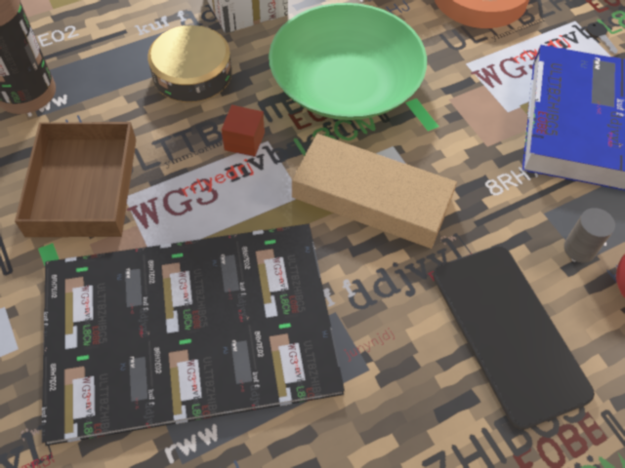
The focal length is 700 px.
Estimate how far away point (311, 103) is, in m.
0.72
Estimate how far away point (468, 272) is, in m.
0.62
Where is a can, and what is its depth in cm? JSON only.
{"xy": [190, 63], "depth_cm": 71.5}
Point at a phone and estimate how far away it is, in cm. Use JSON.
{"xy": [513, 337], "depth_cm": 59.1}
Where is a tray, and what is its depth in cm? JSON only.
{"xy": [77, 179], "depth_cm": 67.6}
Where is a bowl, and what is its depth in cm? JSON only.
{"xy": [348, 60], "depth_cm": 76.4}
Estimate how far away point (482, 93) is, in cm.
74.8
